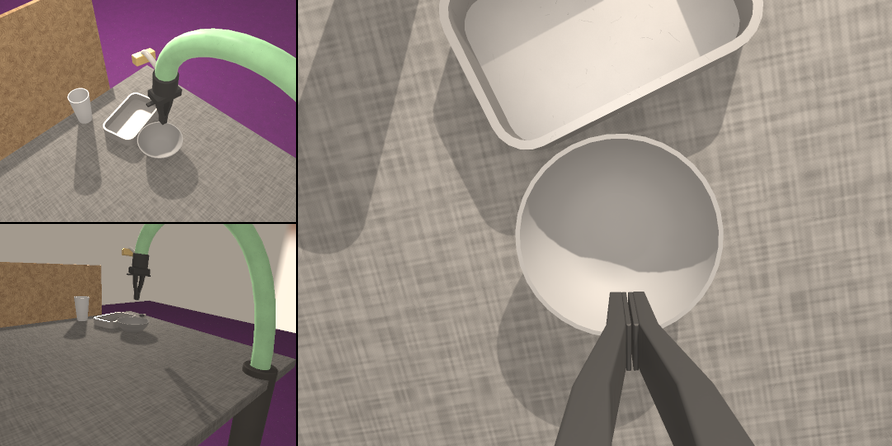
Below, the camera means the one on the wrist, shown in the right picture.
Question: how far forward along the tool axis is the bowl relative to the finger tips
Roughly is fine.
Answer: 130 millimeters

